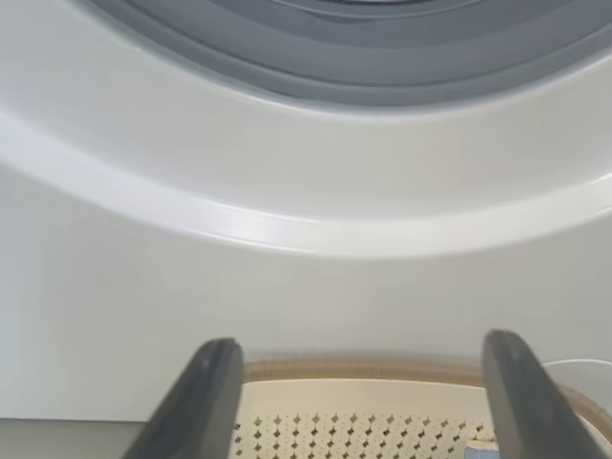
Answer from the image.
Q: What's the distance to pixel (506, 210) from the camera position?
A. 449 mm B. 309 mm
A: B.
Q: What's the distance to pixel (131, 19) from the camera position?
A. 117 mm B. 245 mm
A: B.
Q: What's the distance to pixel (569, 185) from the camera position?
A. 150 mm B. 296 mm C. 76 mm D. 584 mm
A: B.
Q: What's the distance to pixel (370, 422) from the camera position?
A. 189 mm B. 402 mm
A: B.
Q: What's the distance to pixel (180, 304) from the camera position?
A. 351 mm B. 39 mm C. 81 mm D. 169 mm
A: A.
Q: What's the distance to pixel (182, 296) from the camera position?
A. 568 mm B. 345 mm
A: B.
